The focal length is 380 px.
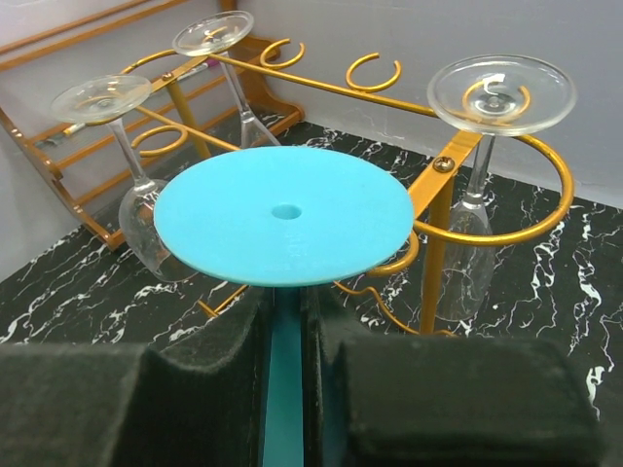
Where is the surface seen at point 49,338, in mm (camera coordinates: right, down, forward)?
(-382, 147, 550)

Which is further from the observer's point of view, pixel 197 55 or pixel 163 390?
pixel 197 55

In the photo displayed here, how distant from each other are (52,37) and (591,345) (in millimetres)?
871

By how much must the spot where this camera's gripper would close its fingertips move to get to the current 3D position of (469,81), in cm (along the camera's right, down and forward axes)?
(9.3, -10.1, 5.5)

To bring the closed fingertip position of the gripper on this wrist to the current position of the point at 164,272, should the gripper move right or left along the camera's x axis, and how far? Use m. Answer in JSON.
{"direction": "left", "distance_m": 0.134}

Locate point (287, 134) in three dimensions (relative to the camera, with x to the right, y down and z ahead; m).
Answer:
(-0.053, -0.221, 0.827)

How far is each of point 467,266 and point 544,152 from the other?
127mm

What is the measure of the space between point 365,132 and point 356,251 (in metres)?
0.730

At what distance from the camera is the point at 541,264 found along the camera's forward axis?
1.701 feet

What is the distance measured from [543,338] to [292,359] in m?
0.445

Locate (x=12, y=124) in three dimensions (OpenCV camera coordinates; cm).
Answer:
(-46.3, -17.4, 58.4)

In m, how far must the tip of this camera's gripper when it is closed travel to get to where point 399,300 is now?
0.390

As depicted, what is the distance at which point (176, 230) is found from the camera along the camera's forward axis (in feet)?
0.325

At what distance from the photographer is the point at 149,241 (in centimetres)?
34.0

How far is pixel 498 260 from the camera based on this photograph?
0.533 metres

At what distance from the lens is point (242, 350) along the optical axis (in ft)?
0.240

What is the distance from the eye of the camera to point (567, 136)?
1.862ft

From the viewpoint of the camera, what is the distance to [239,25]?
30.8 cm

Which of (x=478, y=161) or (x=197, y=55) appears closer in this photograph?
(x=478, y=161)

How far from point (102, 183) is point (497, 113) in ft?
2.379

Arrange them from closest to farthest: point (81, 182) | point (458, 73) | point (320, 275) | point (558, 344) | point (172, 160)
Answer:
point (320, 275) < point (458, 73) < point (558, 344) < point (81, 182) < point (172, 160)

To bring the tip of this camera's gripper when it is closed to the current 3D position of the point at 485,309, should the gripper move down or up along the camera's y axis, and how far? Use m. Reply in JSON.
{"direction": "down", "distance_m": 0.076}

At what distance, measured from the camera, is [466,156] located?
0.182 m

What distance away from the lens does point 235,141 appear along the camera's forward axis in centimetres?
83.2

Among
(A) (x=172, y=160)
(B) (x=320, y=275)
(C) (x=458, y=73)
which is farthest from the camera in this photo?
(A) (x=172, y=160)

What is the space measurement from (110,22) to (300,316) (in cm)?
74.5

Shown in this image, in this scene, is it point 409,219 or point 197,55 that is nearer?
point 409,219
